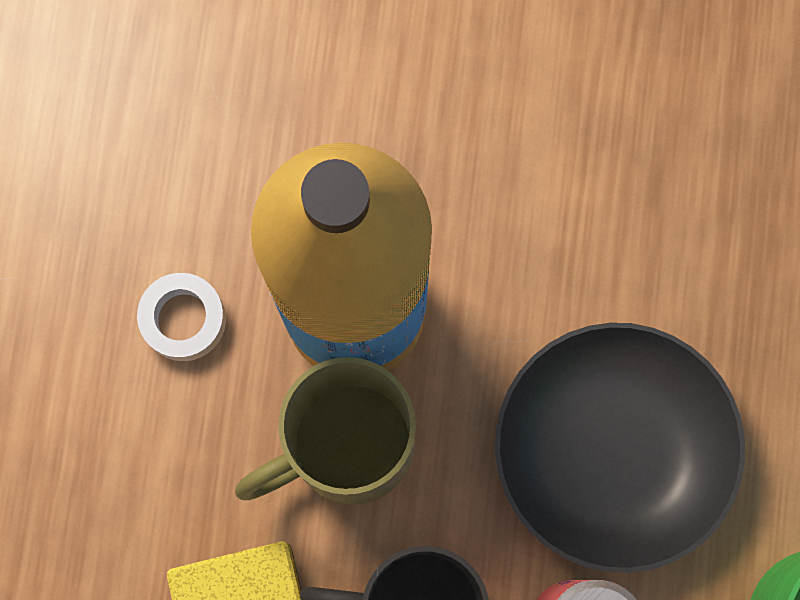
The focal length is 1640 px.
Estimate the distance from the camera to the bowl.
About 39.5 inches.
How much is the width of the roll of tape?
About 2.2 inches.
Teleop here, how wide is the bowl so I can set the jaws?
About 5.8 inches.
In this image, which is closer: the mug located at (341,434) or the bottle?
The bottle.
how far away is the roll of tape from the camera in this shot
About 39.6 inches.
